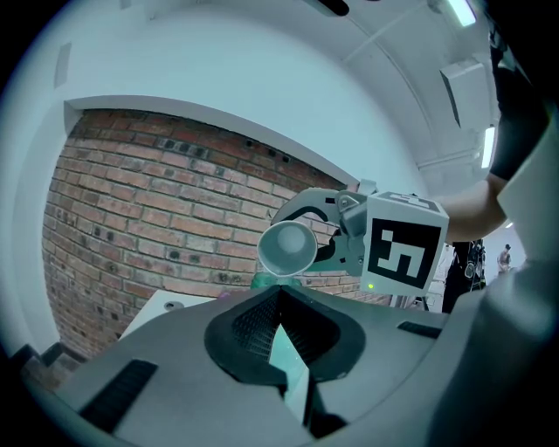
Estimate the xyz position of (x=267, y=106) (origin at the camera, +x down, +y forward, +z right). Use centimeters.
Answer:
(-46.8, 43.2, -5.0)

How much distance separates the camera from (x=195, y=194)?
17.57 inches

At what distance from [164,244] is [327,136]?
84.2cm

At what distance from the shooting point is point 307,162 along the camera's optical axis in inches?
24.69

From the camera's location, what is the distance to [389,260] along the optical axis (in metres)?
0.088

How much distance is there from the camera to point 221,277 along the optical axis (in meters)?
0.476

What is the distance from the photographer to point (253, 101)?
406 mm

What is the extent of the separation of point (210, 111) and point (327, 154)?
508mm

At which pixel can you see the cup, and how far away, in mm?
(286, 248), 187 mm

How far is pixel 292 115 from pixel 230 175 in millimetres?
375

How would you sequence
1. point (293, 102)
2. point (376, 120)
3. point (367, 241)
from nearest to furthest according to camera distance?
point (367, 241) → point (293, 102) → point (376, 120)

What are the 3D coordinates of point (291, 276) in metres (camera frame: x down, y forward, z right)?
(0.070, 0.166, 0.015)

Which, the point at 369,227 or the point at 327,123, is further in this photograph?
the point at 327,123

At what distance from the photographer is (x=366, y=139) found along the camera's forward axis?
0.757m

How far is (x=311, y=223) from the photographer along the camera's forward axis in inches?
26.53

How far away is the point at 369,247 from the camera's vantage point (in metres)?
0.102

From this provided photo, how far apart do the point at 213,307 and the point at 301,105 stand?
0.774m

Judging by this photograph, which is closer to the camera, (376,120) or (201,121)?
(201,121)
